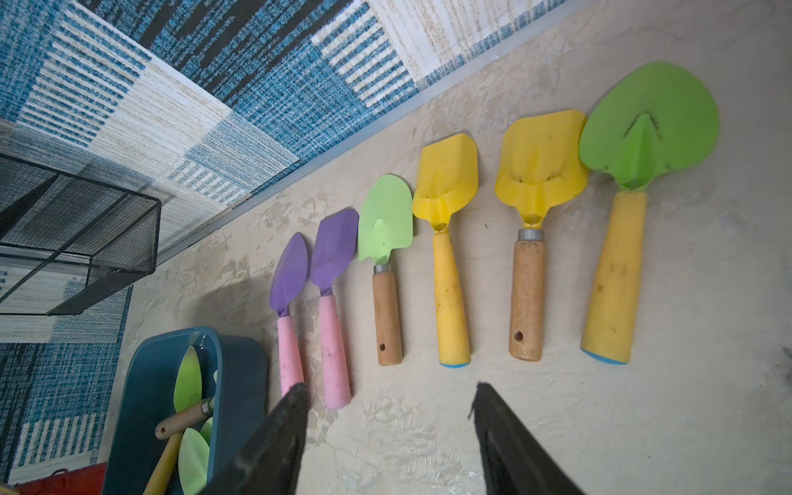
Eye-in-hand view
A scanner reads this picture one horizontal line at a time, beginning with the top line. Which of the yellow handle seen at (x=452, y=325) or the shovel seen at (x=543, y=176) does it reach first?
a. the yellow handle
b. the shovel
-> b
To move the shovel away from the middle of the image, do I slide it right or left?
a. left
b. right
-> b
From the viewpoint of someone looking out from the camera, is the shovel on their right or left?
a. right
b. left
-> a
